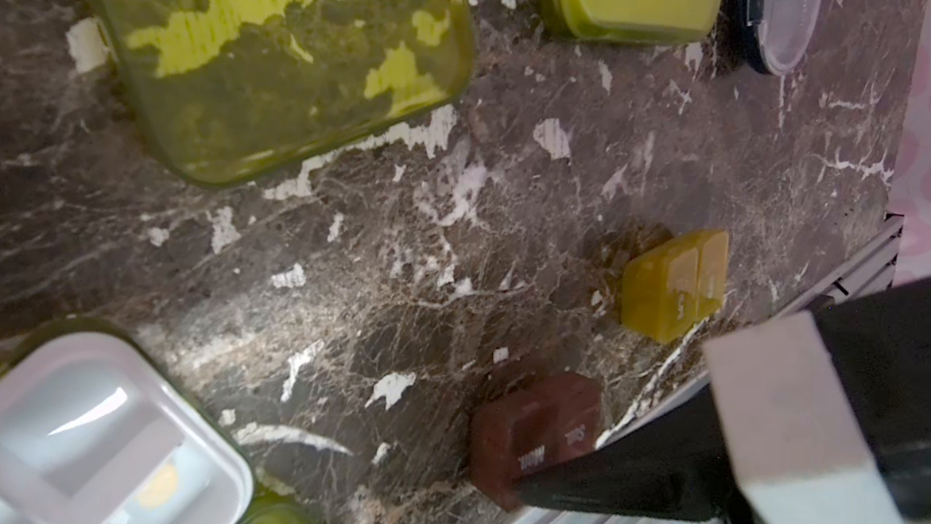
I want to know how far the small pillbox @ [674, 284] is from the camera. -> It's roughly 247 millimetres from the lens.
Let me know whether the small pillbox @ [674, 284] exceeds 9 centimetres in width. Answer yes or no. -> no
